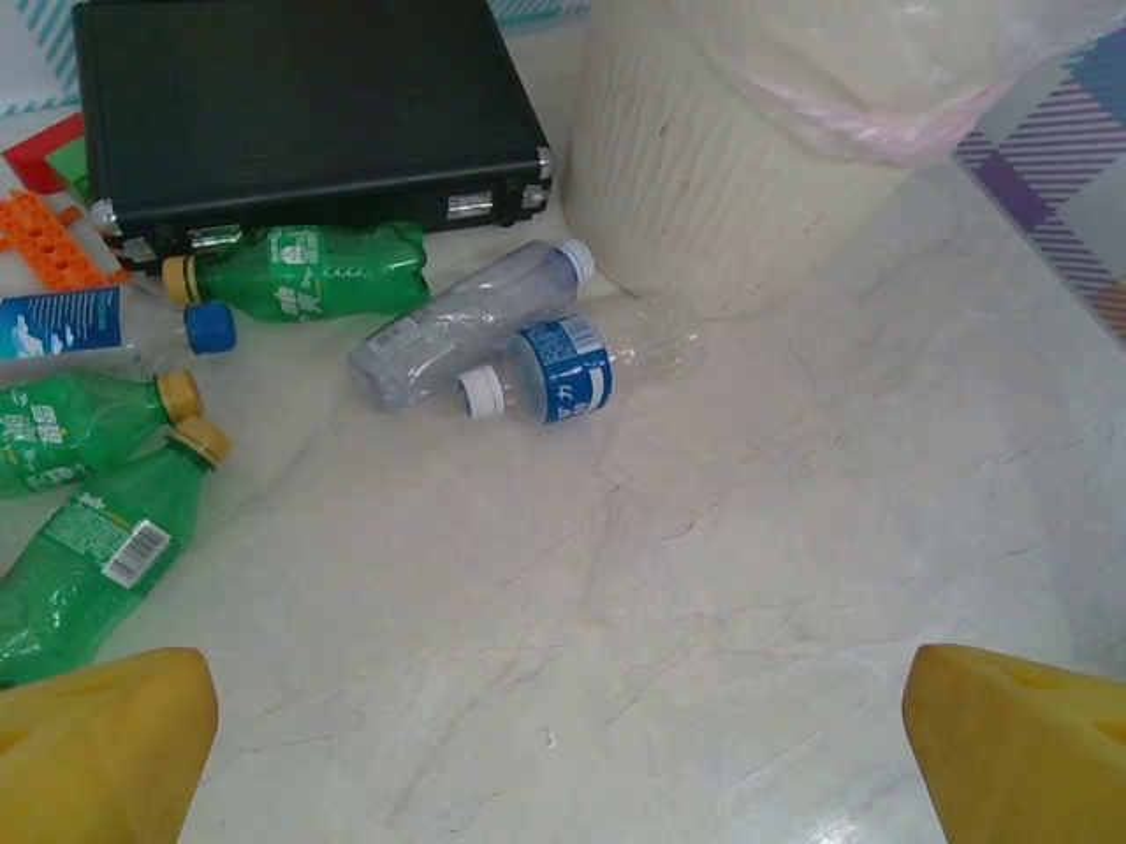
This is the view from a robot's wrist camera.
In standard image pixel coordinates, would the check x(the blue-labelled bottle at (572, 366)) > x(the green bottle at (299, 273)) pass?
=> yes
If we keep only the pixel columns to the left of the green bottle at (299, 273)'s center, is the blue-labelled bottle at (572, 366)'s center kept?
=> no
